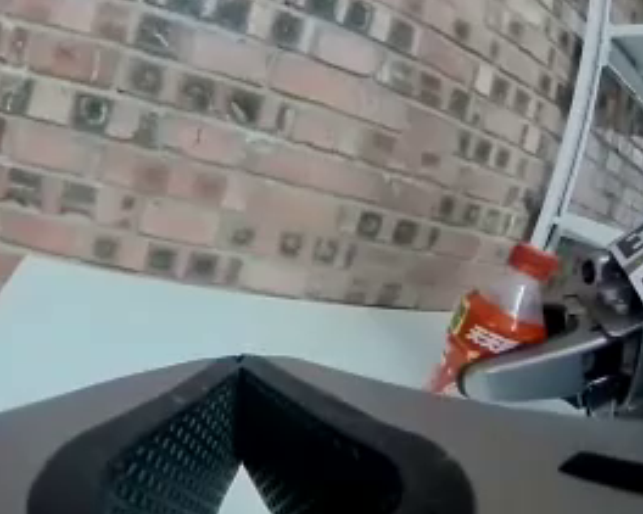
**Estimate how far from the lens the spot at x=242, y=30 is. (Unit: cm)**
Somewhere near 42.1 centimetres.

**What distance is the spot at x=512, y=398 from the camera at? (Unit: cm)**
23.8 centimetres or so.

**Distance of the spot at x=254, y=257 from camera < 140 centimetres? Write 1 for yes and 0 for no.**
1

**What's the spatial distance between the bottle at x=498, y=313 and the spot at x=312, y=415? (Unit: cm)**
Close to 20.7 centimetres.

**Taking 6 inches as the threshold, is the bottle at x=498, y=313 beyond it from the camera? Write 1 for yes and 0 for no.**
1

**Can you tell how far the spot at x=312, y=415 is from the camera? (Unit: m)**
Depth: 0.081 metres.

